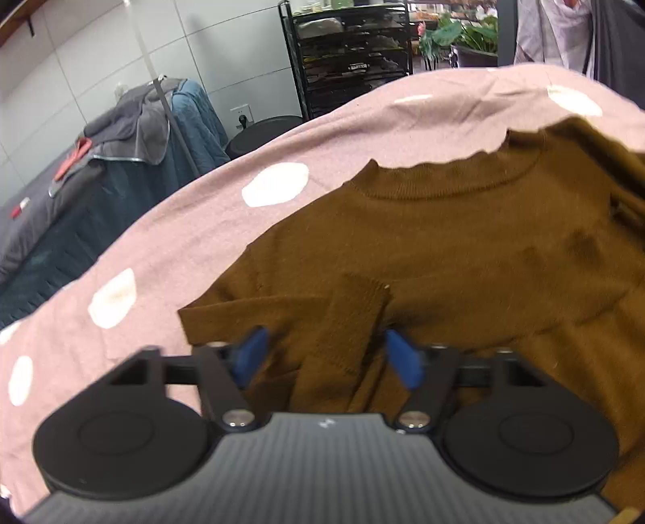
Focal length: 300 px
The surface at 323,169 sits 0.28 m from the camera.
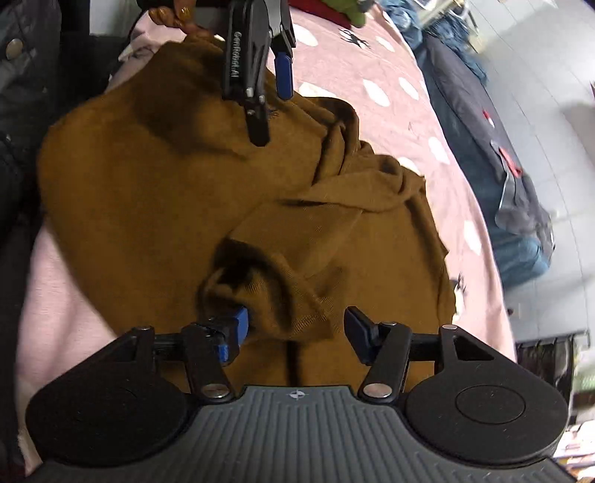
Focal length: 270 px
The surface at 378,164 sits 0.32 m from the camera.
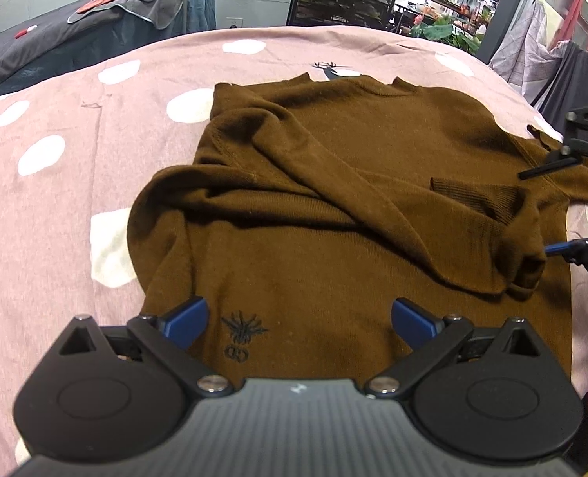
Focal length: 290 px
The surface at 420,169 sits 0.24 m from the camera.
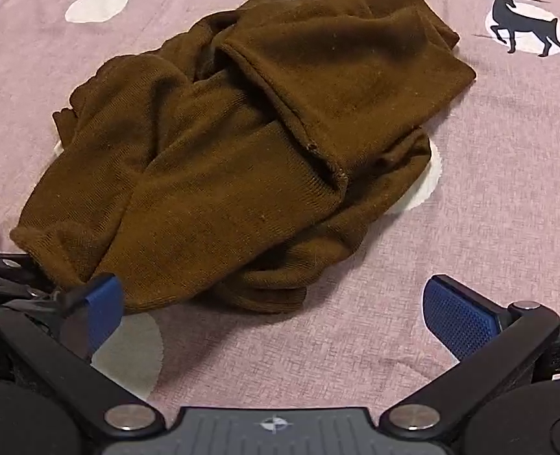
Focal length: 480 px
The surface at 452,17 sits 0.34 m from the camera.
